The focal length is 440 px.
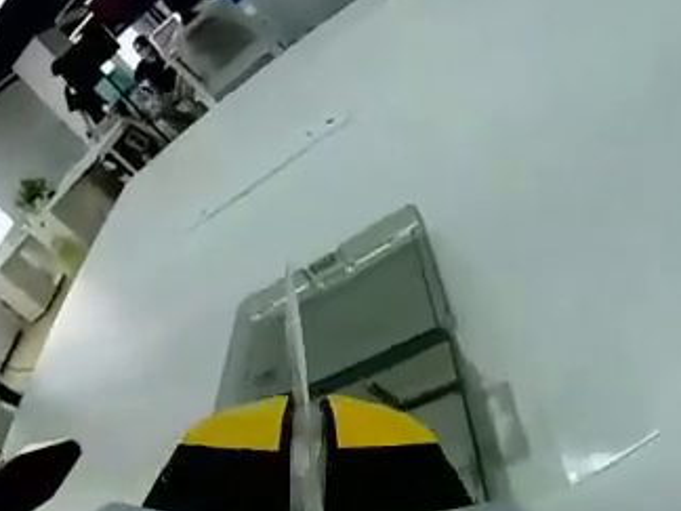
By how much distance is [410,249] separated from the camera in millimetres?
295

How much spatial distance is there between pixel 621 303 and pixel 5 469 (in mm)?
316

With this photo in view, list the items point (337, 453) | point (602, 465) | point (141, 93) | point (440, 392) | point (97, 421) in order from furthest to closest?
point (141, 93) → point (97, 421) → point (440, 392) → point (602, 465) → point (337, 453)

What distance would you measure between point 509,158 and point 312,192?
0.227m

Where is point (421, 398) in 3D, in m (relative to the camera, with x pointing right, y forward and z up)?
(0.047, 0.240, -0.081)

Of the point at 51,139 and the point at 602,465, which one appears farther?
the point at 51,139

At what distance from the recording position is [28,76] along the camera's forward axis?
4.609 meters

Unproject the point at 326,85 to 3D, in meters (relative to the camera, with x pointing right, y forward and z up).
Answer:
(-0.018, 0.669, 0.270)

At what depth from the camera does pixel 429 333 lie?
21.7 cm

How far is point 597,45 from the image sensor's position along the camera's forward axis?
12.48 inches

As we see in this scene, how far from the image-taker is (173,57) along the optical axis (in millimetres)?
2010

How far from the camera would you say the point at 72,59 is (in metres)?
3.151

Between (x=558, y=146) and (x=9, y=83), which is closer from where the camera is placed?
(x=558, y=146)

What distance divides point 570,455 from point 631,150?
0.192m

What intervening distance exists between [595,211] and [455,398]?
13.8 cm

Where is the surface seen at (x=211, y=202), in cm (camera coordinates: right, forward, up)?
(-19.4, 64.7, 7.8)

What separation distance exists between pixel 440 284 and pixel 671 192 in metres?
0.152

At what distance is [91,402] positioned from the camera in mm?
481

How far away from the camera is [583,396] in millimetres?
184

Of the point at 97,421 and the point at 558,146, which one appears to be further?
the point at 97,421

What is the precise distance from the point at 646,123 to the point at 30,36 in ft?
21.000

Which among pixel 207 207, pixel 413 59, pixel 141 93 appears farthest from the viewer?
pixel 141 93

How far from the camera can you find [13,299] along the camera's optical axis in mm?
3816
